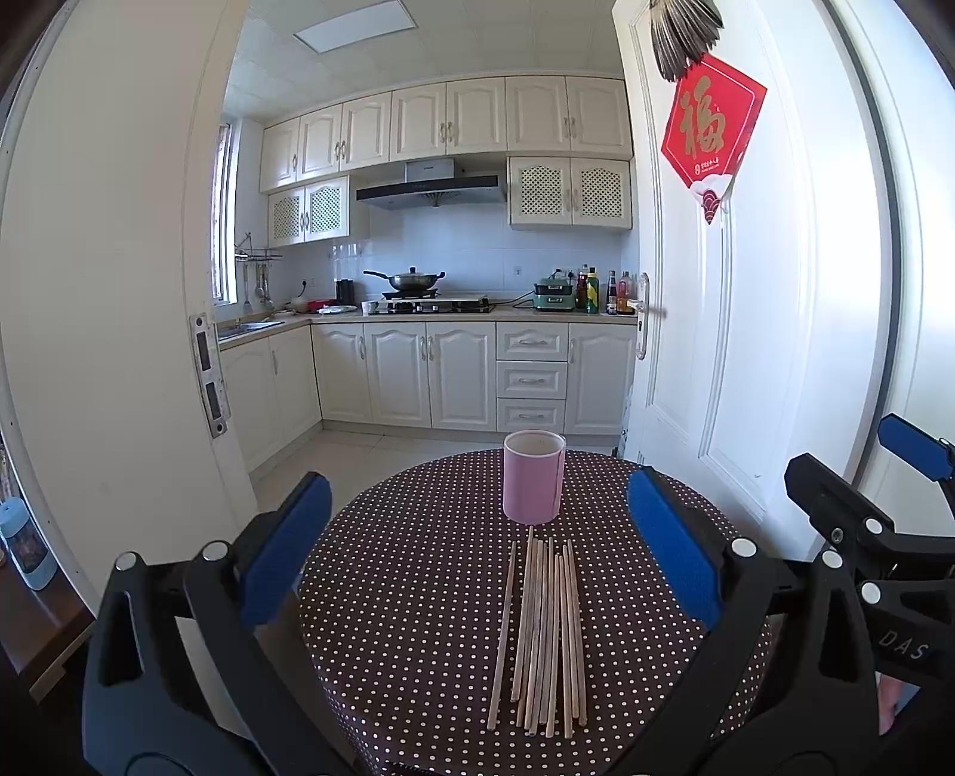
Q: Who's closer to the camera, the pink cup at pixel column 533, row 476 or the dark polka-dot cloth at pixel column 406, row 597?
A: the dark polka-dot cloth
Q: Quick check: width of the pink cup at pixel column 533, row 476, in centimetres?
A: about 8 cm
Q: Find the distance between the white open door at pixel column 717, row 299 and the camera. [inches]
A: about 23 in
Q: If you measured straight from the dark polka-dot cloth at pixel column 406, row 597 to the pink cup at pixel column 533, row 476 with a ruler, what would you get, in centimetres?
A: about 21 cm
